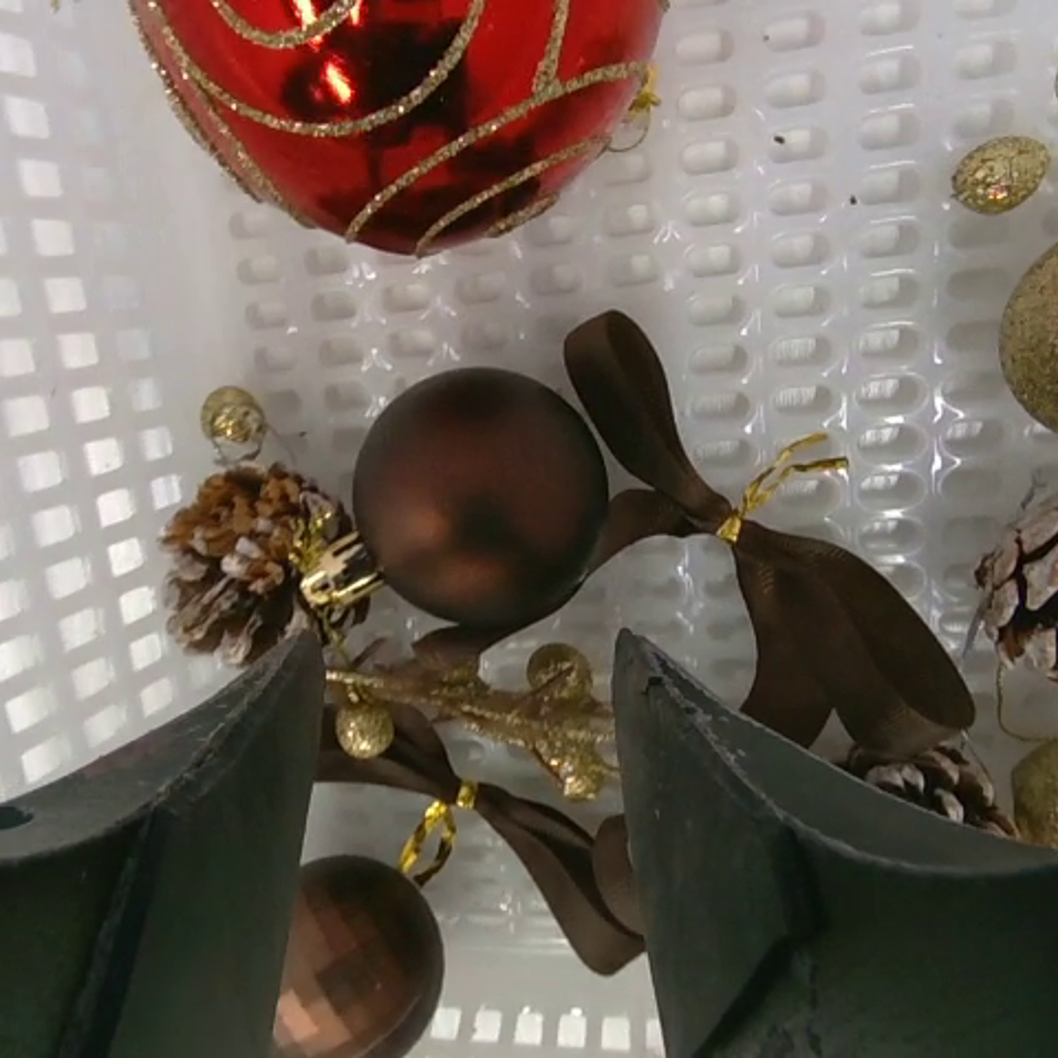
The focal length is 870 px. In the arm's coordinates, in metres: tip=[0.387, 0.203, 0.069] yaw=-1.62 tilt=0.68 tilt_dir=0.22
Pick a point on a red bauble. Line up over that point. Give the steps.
Red bauble: pixel (393, 89)
Where the gripper would land: (485, 630)
Offset right in the image ≈ -0.007 m
Offset up in the image ≈ 0.087 m
Image right, in the arm's axes = (cos(yaw), sin(yaw)) = (cos(-1.62), sin(-1.62)) = (-0.049, -0.999)
Image up, in the arm's axes = (-sin(yaw), cos(yaw)) = (0.999, -0.049)
Move = offset right * image right + offset up * image up = -0.007 * (-0.049, -0.999) + 0.087 * (0.999, -0.049) = (0.087, 0.003) m
New position = tip + move = (0.387, 0.203) + (0.087, 0.003) = (0.474, 0.206) m
Length of the move = sqrt(0.087^2 + 0.003^2) = 0.087 m
Lined up already (within 0.02 m)? 0.087 >= 0.02, so no
